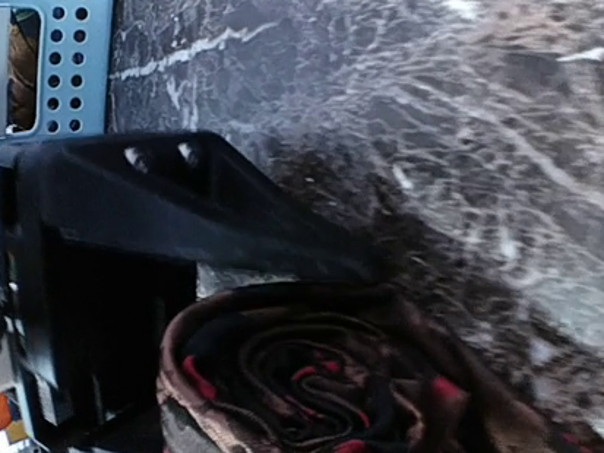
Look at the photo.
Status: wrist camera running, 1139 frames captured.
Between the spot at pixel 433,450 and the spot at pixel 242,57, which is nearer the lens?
The spot at pixel 433,450.
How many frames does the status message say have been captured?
1139 frames
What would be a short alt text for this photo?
Black gripper beside rolled patterned fabric
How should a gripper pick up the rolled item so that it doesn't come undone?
Close gently around the outside of the roll and keep its layers together while lifting.
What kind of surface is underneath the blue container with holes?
A dark, marbled surface with pale veins
